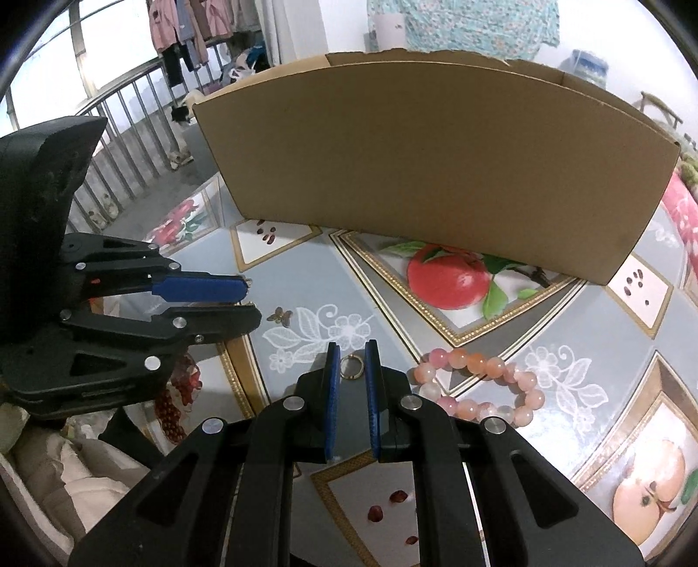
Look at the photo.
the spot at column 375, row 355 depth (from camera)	100 mm.
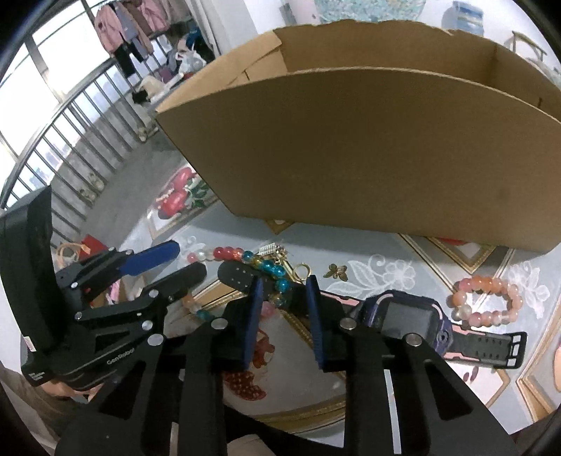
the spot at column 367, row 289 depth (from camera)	126 mm.
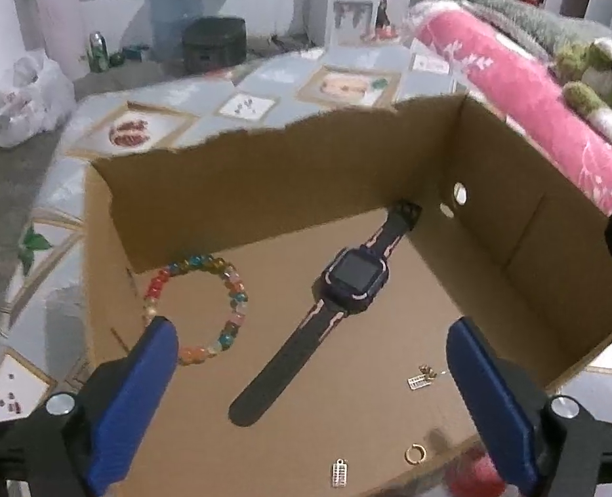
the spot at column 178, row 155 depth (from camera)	232 mm.
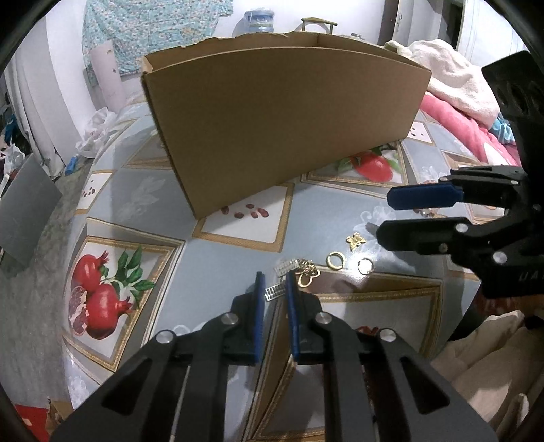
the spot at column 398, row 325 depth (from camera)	104 mm.
